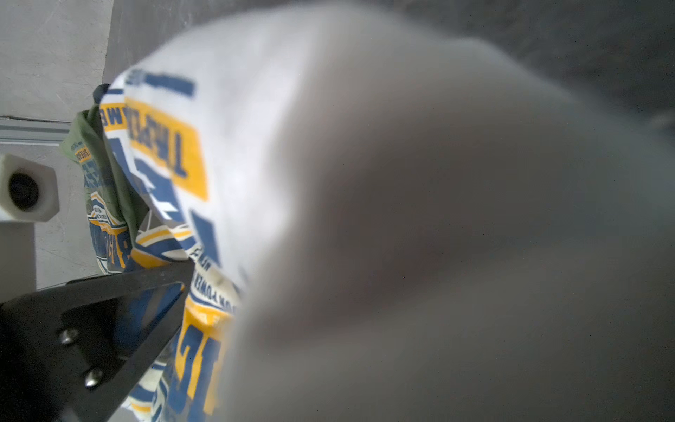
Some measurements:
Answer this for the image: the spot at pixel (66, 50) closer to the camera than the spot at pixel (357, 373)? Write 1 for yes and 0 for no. 0
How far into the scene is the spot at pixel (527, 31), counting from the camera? about 5.4 cm
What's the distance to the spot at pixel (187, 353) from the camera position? about 11.7 cm
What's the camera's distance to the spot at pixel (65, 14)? about 27.3 cm
